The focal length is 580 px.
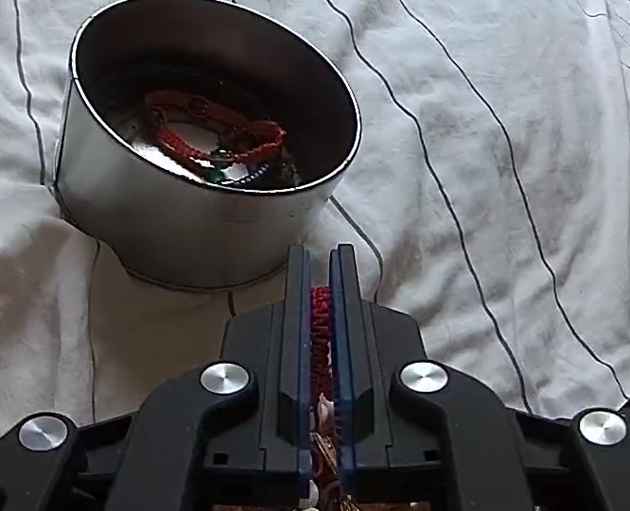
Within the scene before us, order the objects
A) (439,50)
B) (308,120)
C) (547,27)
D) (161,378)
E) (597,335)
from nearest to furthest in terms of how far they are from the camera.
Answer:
(161,378)
(308,120)
(597,335)
(439,50)
(547,27)

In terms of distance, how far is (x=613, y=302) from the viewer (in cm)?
26.7

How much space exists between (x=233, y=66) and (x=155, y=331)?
0.357 feet

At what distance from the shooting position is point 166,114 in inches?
8.52

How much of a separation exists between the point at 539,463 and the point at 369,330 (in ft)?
0.12

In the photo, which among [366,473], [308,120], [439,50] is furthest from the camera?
[439,50]

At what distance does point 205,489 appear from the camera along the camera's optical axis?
0.238 feet

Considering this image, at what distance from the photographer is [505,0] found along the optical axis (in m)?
0.36

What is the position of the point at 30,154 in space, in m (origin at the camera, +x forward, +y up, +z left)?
(0.181, 0.031, 0.097)

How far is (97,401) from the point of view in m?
0.15

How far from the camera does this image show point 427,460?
3.03 inches

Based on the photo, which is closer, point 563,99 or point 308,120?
point 308,120

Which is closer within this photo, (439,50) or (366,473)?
(366,473)

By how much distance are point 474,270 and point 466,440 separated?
6.98 inches

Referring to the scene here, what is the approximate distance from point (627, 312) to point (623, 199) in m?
0.08

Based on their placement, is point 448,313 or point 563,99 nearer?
point 448,313

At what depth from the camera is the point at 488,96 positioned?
289 mm

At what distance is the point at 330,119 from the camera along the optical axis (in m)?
0.21

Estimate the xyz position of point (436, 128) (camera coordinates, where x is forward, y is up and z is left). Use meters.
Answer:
(0.263, 0.058, -0.057)

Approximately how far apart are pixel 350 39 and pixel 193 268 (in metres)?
0.16

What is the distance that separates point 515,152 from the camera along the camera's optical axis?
279 millimetres

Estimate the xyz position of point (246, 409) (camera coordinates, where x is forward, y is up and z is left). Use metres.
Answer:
(0.083, -0.023, 0.010)

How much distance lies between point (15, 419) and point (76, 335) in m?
0.03
